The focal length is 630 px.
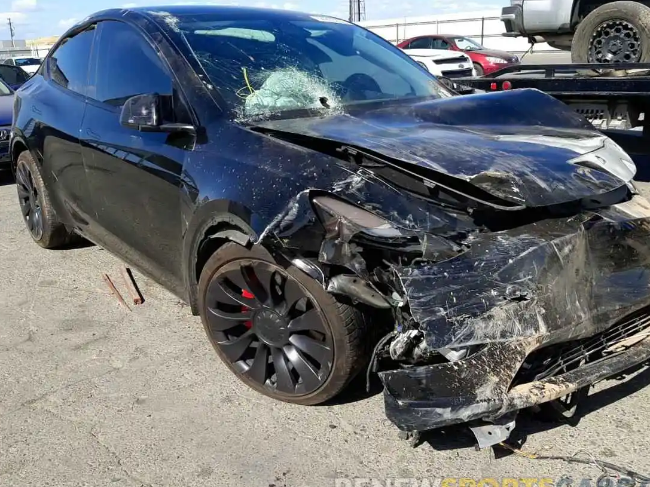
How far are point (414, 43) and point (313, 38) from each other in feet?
54.2

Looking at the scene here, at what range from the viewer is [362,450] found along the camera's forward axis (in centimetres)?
254

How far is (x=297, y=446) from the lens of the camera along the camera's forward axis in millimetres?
2576

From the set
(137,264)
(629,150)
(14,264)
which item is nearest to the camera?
(137,264)

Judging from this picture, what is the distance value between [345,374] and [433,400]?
45 centimetres

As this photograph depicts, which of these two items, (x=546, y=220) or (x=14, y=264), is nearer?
(x=546, y=220)

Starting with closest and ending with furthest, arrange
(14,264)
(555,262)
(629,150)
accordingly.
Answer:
(555,262), (14,264), (629,150)

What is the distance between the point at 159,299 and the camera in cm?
412

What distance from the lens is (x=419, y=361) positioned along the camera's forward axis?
7.66 feet

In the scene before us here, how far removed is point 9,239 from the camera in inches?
219

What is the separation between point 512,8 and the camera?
701 cm

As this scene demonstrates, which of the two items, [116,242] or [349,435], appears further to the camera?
[116,242]

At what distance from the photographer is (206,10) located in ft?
12.2

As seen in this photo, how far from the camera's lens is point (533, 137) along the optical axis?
2.84 metres

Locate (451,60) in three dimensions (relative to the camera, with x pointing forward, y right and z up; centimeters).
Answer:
(1614, 328, 474)

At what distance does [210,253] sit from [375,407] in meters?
1.03

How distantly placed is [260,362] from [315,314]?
19.3 inches

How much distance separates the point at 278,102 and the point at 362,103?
49 centimetres

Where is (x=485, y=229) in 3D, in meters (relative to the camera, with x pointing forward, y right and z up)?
(2.37, 0.61, 0.05)

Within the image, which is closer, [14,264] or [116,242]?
[116,242]

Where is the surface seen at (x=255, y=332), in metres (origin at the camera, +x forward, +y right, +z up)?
(2.83, -0.31, -0.40)

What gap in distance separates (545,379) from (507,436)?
25 cm

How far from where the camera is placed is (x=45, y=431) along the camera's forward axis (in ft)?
9.01
